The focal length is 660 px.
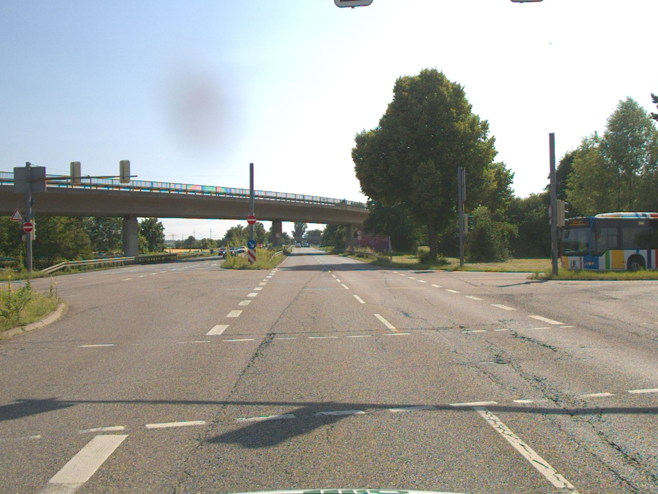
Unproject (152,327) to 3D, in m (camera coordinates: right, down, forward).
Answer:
(-3.32, 1.44, 12.48)

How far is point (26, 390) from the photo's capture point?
23.1 ft

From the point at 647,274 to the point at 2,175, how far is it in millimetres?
48246

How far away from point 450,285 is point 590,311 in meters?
10.1

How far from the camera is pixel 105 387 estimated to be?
7.18 metres

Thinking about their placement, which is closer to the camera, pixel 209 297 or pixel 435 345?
pixel 435 345

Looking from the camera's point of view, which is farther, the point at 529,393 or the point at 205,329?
the point at 205,329

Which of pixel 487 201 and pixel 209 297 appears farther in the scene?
pixel 487 201

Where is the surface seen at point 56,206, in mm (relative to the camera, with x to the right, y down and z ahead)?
(-25643, -3594, 62218)

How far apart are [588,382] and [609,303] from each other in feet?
36.0

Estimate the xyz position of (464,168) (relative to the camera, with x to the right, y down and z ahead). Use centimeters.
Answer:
(1039, -571, 5089)

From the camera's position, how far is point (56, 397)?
6.68 metres

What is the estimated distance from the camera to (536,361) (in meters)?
8.96

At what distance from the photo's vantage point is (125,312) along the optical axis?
15223 mm

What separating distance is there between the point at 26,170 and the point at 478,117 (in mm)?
33701

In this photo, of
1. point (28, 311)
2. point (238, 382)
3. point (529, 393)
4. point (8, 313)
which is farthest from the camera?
point (28, 311)

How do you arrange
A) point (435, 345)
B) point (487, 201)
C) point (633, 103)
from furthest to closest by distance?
point (487, 201)
point (633, 103)
point (435, 345)

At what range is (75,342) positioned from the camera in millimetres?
10471

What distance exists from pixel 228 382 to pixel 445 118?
4588cm

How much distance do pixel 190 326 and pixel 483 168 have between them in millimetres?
40887

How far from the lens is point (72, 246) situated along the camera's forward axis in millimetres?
77429

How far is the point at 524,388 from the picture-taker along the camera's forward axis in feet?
24.2

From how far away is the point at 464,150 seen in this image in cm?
5206
